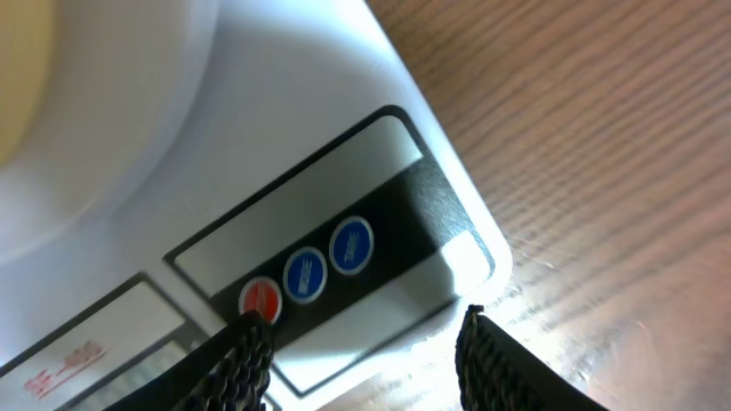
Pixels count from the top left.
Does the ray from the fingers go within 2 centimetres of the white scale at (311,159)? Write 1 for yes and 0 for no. 0
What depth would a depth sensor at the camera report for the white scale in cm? 8.5 centimetres
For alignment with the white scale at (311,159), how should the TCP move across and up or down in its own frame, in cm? left 1.2 centimetres, up 4.4 centimetres
